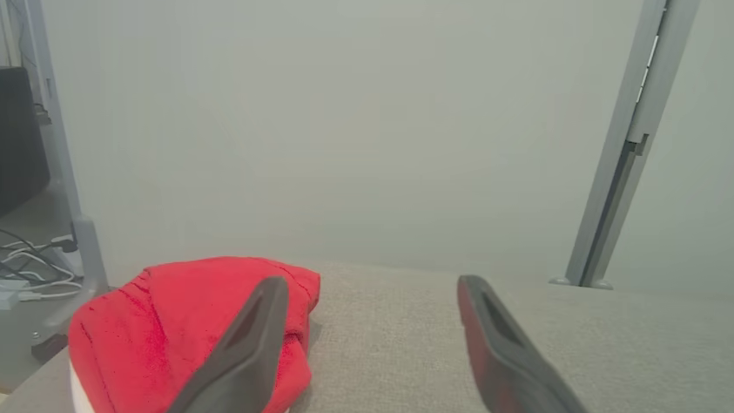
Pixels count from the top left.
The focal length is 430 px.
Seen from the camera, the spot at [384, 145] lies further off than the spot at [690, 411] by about 18.0 in.
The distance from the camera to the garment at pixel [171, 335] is 10.6 in.
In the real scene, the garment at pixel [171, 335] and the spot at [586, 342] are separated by 12.3 in, point to point.
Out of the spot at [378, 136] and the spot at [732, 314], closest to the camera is the spot at [732, 314].
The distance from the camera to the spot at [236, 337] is 3.3 in.
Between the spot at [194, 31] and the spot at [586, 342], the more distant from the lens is the spot at [194, 31].
